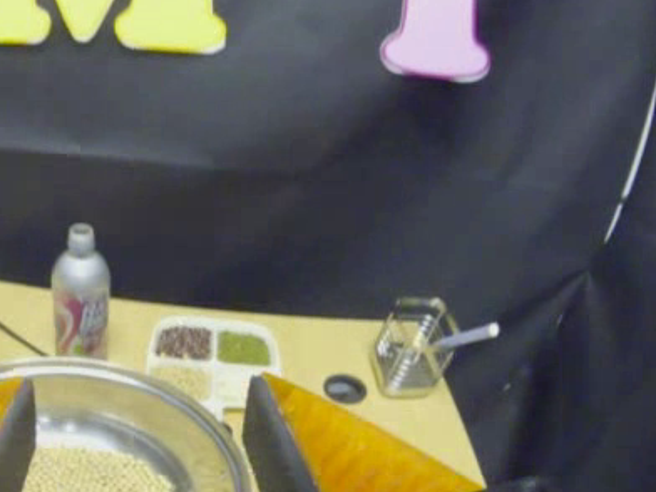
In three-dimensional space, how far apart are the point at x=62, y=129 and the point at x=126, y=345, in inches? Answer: approx. 13.7 inches
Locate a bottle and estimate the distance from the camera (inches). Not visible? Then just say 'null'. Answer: x=79, y=290, 20.3 inches
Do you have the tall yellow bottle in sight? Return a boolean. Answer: false
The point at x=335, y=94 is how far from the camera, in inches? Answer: approx. 28.7 inches
